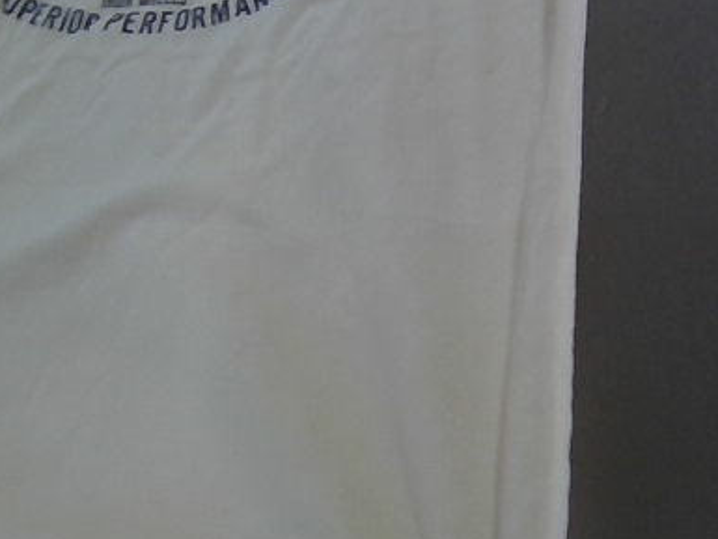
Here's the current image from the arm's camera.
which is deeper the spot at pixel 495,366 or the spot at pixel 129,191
the spot at pixel 129,191

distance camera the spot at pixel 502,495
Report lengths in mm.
222 millimetres

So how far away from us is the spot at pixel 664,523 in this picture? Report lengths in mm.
255 millimetres

